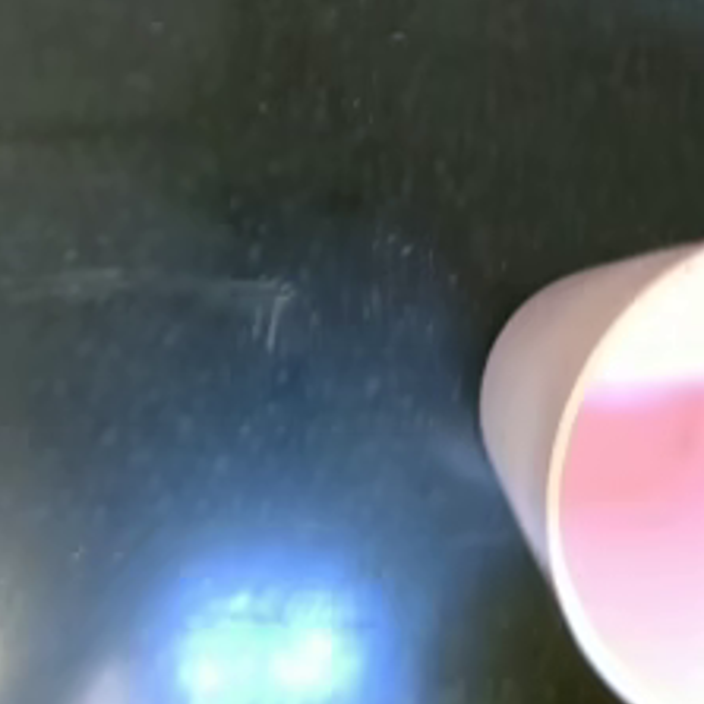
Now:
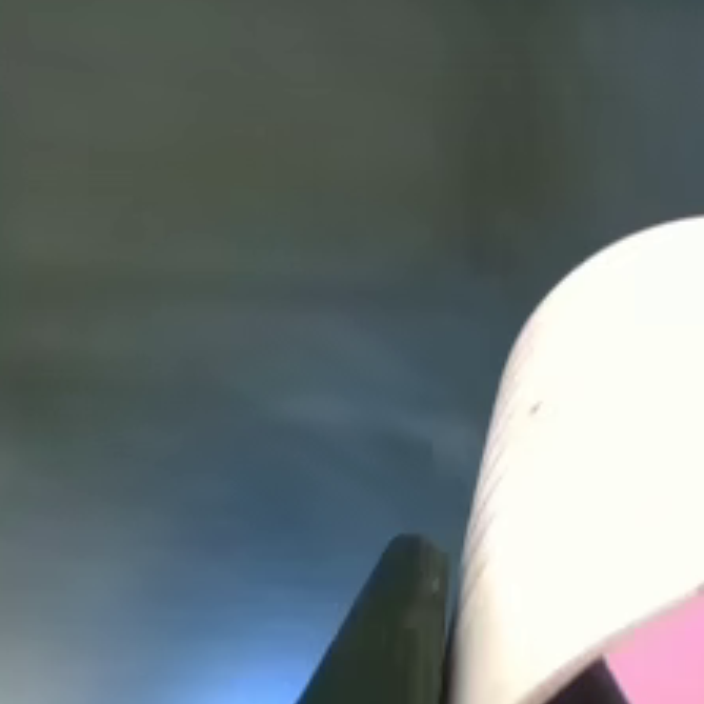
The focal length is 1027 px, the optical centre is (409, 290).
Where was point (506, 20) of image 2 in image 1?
out of view
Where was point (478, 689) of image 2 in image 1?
moved
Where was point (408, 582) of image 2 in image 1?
on the gripper
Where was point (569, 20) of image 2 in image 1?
out of view
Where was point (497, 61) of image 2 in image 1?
out of view
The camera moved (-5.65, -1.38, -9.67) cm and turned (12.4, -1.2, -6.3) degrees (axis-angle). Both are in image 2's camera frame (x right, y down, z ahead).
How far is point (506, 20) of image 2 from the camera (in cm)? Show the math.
In image 1: out of view, so can't triangulate
Depth by eye ≈ 32.0 cm
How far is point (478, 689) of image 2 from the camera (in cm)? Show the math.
In image 1: it moved, so can't triangulate
Depth by eye ≈ 7.2 cm
